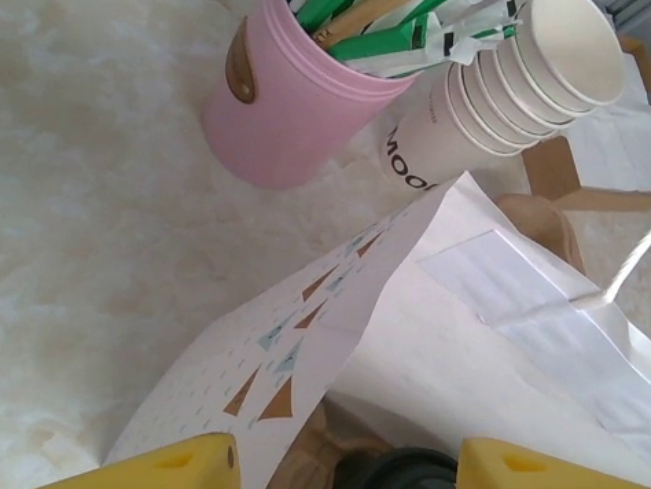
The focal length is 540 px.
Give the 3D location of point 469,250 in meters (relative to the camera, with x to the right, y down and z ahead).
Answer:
(0.046, 0.002, 0.172)

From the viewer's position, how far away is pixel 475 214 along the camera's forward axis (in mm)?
154

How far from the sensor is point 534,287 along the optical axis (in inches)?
6.74

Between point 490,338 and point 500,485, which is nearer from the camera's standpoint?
point 500,485

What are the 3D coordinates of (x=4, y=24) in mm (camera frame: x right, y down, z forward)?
(-217, -149, 376)

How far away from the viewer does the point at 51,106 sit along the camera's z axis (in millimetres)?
373

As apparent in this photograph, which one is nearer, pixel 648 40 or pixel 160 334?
pixel 160 334

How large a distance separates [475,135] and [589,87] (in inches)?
3.15

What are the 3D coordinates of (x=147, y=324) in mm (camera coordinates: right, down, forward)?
(-117, 53, 357)

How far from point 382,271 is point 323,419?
228mm

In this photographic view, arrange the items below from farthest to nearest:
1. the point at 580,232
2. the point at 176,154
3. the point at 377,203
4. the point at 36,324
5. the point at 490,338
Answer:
the point at 580,232, the point at 377,203, the point at 176,154, the point at 36,324, the point at 490,338

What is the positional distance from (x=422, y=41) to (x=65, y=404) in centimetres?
28.3

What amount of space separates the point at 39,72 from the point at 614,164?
55.3 centimetres

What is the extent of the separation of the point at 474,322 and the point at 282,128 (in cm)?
19.8

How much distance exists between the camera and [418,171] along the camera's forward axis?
456 mm

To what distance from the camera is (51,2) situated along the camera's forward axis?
39.6 cm

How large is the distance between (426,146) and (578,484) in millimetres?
378

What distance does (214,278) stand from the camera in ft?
1.272

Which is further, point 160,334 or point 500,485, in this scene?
point 160,334

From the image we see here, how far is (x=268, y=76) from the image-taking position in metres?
0.324

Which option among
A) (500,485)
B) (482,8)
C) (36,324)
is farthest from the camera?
(36,324)

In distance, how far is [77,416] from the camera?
1.059 ft

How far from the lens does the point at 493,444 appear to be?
84mm
